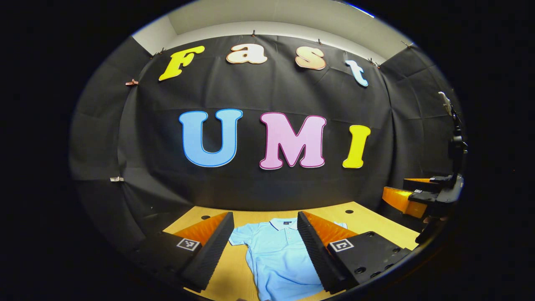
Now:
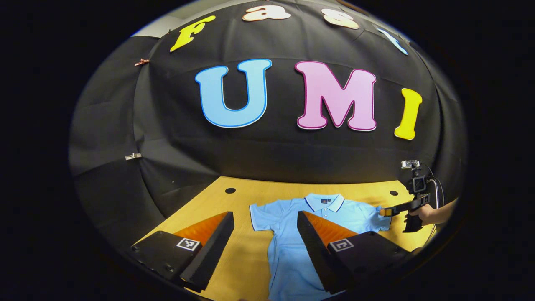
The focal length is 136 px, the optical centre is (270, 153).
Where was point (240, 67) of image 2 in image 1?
[217, 115]
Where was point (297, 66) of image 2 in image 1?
[262, 117]
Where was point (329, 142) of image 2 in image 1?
[285, 178]
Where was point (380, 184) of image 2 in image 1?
[335, 207]
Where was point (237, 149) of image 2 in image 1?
[211, 184]
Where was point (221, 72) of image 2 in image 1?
[202, 117]
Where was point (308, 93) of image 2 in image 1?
[269, 141]
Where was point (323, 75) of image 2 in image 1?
[281, 125]
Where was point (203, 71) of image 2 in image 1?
[186, 113]
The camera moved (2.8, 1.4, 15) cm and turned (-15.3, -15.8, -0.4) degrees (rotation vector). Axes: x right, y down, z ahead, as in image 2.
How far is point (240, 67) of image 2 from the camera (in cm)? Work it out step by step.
Match in image 1: (217, 115)
Lens distortion: too large to triangulate
Depth ≈ 42.1 cm
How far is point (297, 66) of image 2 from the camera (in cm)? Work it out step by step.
Match in image 1: (262, 117)
Lens distortion: too large to triangulate
Depth ≈ 39.4 cm
